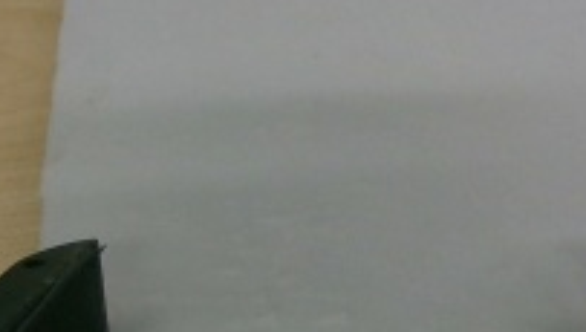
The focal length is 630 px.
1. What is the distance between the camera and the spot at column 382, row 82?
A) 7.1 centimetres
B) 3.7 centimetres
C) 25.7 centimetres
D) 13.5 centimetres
D) 13.5 centimetres
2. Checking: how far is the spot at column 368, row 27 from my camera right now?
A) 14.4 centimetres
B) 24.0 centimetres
A) 14.4 centimetres
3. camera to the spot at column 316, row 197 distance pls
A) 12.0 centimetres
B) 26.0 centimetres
A) 12.0 centimetres
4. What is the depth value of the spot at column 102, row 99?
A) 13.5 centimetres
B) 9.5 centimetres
A) 13.5 centimetres
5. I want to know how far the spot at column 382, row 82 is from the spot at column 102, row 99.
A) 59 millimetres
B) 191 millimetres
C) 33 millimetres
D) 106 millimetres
A) 59 millimetres
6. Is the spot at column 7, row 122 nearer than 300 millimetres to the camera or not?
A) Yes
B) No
A) Yes
